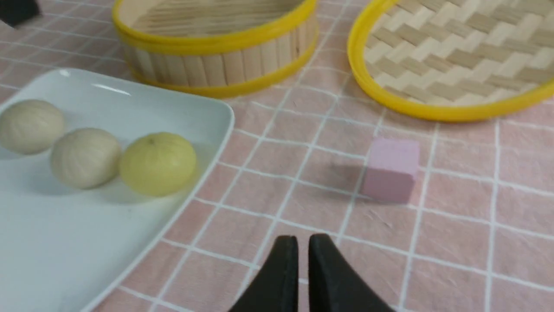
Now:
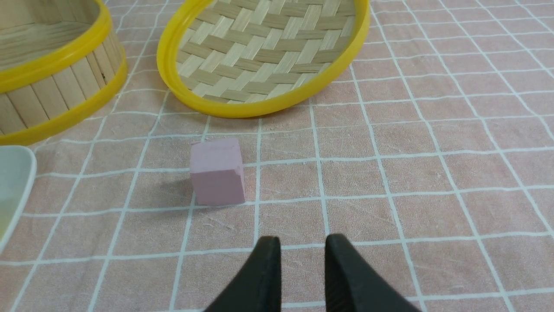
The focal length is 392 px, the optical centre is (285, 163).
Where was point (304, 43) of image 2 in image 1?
[510, 53]
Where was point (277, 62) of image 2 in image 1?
[471, 67]
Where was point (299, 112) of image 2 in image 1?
[483, 124]
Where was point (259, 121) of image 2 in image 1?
[437, 125]
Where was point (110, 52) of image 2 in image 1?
[307, 28]
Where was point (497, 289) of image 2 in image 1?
out of view
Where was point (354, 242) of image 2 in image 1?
[520, 283]
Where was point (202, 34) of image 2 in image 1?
[397, 21]
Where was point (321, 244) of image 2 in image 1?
[480, 270]
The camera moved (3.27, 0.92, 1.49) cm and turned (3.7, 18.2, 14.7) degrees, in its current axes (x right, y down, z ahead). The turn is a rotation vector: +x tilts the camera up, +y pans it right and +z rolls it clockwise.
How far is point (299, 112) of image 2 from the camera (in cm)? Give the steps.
Match in image 1: (483, 124)
Lens distortion: small
Without the rotation = (483, 124) rotated by (-3.7, -18.2, -14.7) degrees = (333, 123)
Disparity in x = 333 - 299 = 34 px
Pixels from centre = 333 - 285 = 48 px
Depth = (focal length * move right - pixels from centre * move ahead) / disparity = (392 * 3.27 - 48 * 1.49) / 34 = (1281.84 - 71.52) / 34 = 1210.32 / 34 = 35.6 cm
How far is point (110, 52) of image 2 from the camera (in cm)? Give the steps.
Match in image 1: (307, 28)
Lens distortion: small
Without the rotation = (307, 28) rotated by (-3.7, -18.2, -14.7) degrees = (149, 65)
Disparity in x = 149 - 110 = 39 px
Pixels from centre = 149 - 285 = -136 px
Depth = (focal length * move right - pixels from centre * move ahead) / disparity = (392 * 3.27 - (-136) * 1.49) / 39 = (1281.84 - (-202.64)) / 39 = 1484.48 / 39 = 38.1 cm
